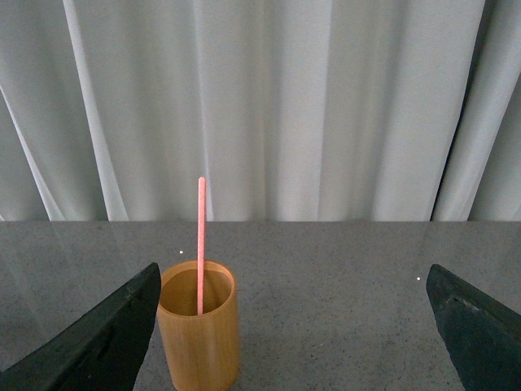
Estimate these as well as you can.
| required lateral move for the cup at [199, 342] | left |
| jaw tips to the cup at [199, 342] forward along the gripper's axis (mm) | 118 |
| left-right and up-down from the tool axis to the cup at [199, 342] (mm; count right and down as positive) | [-65, 197] |
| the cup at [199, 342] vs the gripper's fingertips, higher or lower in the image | lower |
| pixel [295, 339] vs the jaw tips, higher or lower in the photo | lower |
